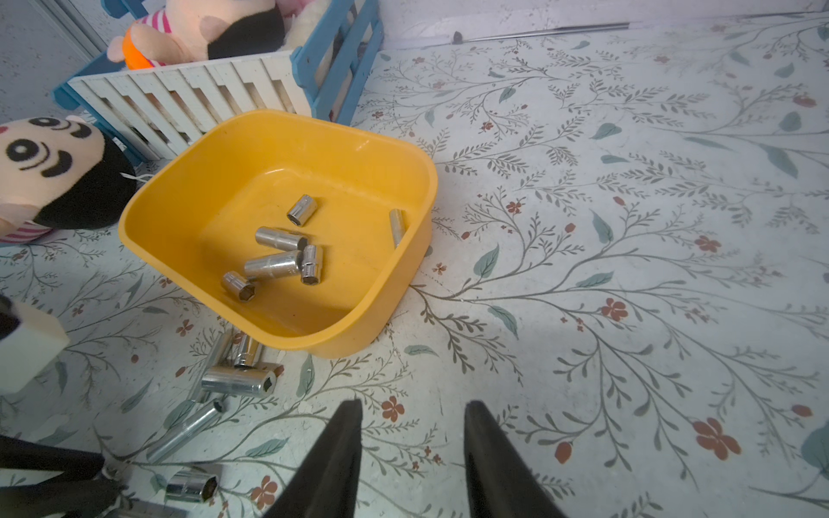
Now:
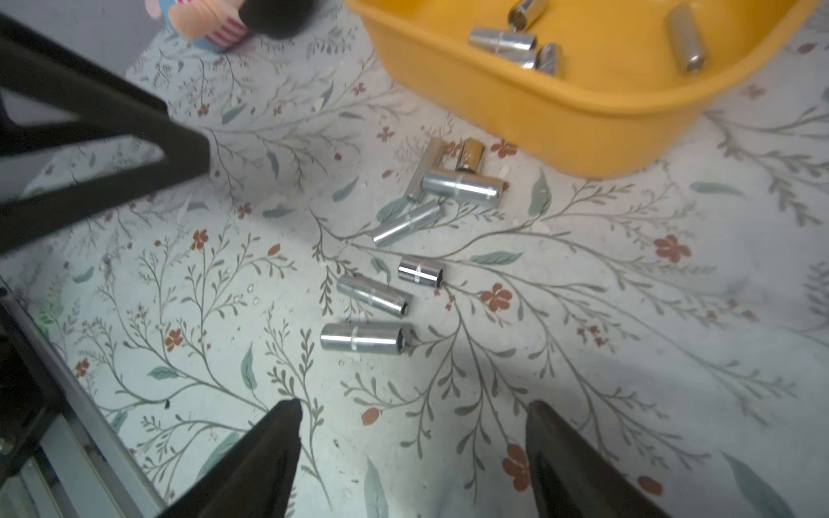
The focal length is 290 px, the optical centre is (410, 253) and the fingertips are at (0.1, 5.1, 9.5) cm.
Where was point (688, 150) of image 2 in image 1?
[404, 319]
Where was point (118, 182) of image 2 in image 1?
out of view
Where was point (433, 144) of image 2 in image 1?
[224, 335]
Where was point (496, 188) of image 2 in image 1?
[263, 380]
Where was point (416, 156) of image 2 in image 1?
[210, 348]
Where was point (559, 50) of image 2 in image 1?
[319, 248]
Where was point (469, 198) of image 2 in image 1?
[243, 393]
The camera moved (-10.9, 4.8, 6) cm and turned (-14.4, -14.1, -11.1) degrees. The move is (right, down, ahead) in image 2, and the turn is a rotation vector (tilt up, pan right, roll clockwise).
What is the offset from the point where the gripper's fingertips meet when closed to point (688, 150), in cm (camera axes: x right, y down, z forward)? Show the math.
Match in image 1: (404, 319)
Lens distortion: small
Corrected for the turn = (404, 319) rotated by (14.4, 14.1, 11.1) degrees = (470, 250)
Shift in x = 470 - 688 = -218 px
Pixels from centre = 470 - 410 = 60 px
Depth = (focal length * move right - pixels from centre * move ahead) / shift = (290 * (-10.9) - 60 * 6) / (-218) = (-3161 - 360) / (-218) = -3521 / (-218) = 16.2 cm
Right of the camera: about 15.6 cm
Down from the camera: about -5.3 cm
Offset = (right, down, depth) - fingertips = (15.6, -5.3, 16.2) - (0.1, 5.1, 9.5) = (15.5, -10.4, 6.7) cm
Would the fingertips close on that exact spot? no
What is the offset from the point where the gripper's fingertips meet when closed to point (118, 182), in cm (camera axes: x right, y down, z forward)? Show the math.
Match in image 1: out of view, so can't triangulate
Depth by eye: about 10.6 cm
Right of the camera: about -10.7 cm
Down from the camera: about -2.4 cm
Offset = (right, down, depth) - fingertips = (-10.7, -2.4, 10.6) - (0.1, 5.1, 9.5) = (-10.8, -7.5, 1.1) cm
Would the fingertips close on that exact spot? no
